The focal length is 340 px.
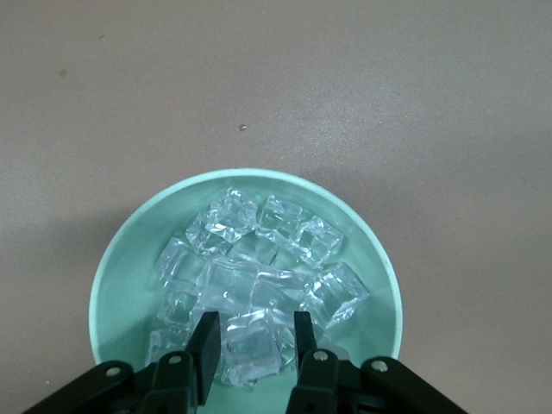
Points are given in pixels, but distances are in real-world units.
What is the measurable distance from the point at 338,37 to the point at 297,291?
5.48 inches

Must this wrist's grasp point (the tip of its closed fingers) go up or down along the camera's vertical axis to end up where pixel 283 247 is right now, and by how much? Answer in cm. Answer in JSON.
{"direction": "up", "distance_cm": 4.0}

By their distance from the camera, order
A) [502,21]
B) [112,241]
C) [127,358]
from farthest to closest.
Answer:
1. [502,21]
2. [127,358]
3. [112,241]

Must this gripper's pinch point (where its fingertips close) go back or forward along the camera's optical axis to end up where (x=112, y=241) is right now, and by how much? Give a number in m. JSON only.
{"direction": "back", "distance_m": 0.025}

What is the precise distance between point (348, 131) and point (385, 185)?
3.7cm

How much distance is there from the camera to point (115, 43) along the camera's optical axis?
183mm

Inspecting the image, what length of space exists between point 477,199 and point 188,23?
0.622 ft

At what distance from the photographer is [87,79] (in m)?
0.185

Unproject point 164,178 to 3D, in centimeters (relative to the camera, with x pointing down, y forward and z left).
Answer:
(-1.7, 18.9, 6.5)

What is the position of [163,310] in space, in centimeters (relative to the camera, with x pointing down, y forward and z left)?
(5.3, 17.4, 6.0)

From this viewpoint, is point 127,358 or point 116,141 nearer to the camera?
point 127,358

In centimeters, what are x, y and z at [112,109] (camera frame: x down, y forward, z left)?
(-5.5, 18.6, 9.3)

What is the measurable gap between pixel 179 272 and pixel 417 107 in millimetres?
157

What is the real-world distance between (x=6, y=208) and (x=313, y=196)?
178 mm

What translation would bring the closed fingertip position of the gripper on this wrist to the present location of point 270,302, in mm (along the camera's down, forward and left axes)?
(-11, 10, -7)

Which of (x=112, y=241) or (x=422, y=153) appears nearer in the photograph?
(x=112, y=241)

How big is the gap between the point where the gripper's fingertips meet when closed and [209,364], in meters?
0.032

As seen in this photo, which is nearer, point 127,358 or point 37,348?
point 127,358

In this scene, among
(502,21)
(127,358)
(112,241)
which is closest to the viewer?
(112,241)

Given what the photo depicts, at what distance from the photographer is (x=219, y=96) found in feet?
0.608

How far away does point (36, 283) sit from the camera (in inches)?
7.66

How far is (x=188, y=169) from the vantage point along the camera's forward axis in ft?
0.620

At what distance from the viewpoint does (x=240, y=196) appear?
0.167m

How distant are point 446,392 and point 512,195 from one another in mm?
123

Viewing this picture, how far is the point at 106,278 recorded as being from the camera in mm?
144

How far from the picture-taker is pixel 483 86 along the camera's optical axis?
0.604 ft

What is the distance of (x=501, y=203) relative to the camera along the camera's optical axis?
18.9cm
